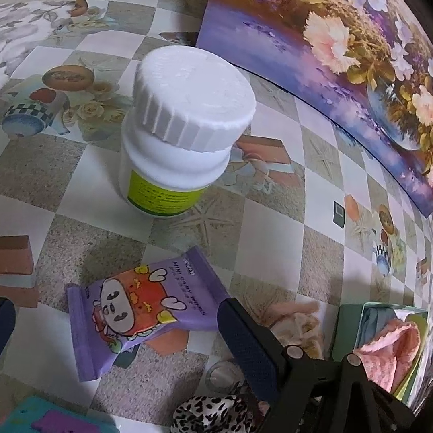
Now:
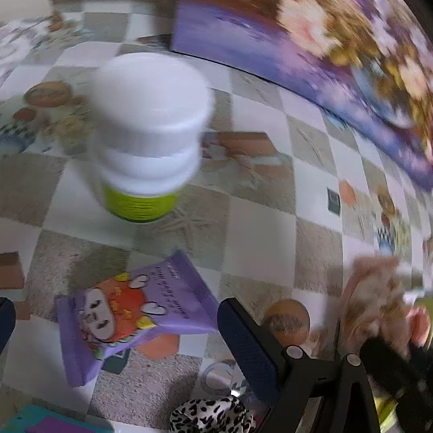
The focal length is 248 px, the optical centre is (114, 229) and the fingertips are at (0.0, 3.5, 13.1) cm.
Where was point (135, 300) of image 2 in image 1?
[156, 294]
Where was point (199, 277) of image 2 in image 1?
[215, 275]
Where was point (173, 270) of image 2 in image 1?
[190, 266]
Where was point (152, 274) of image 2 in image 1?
[170, 268]
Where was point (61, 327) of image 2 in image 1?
[72, 317]
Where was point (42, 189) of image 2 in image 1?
[58, 173]
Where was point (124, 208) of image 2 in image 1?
[150, 199]
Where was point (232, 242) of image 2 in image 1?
[244, 244]
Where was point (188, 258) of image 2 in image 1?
[203, 256]
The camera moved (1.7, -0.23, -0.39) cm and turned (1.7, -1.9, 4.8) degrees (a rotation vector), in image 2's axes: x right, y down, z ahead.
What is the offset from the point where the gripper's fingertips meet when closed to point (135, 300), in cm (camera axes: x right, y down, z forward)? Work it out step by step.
Same point in image 1: (156, 294)
Lens distortion: small
With the camera's turn undone = (156, 294) rotated by (-1.7, 1.9, -4.8) degrees = (171, 298)
Disparity in x = 171 - 135 = 36 px
Pixels from centre = 171 - 114 = 57 px
Depth = (focal length * move right - pixels from centre * move ahead) / disparity = (248 * 1.7 - 57 * (-0.39)) / 36 = (421.6 - (-22.23)) / 36 = 443.83 / 36 = 12.3 cm
Right of the camera = (x - centre x) * depth / focal length = (135 - 114) * 12.3 / 248 = 1.0 cm
Down from the camera = (y - centre y) * depth / focal length = (300 - 229) * 12.3 / 248 = 3.5 cm
Offset = (right, down, depth) - fingertips = (1.0, 3.5, 12.3) - (0.0, 3.5, 13.1) = (1.0, 0.0, -0.8) cm
Would the fingertips close on that exact spot? yes
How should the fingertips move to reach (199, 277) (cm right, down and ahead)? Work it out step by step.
Same point in image 1: (215, 275)
Lens distortion: too large to triangulate
Estimated depth ~ 14.2 cm
Right of the camera ~ 5.1 cm
Down from the camera ~ 2.9 cm
Offset = (right, down, depth) - fingertips = (5.1, 2.9, 14.2) - (0.0, 3.5, 13.1) = (5.1, -0.6, 1.1) cm
Would the fingertips close on that exact spot? no
